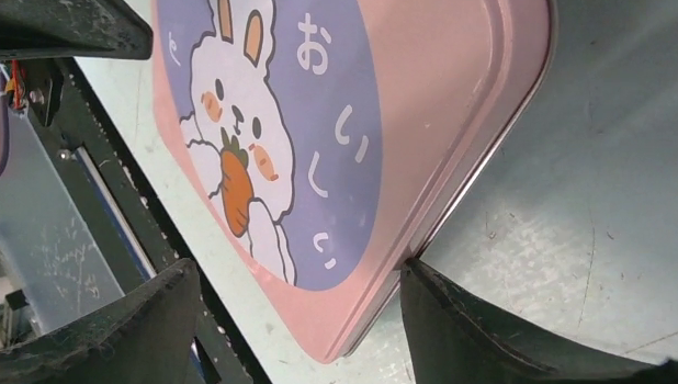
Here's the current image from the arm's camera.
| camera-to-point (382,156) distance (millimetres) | 128 |
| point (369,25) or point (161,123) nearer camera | point (369,25) |
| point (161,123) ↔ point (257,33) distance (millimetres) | 135 |
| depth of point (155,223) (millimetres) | 342 |
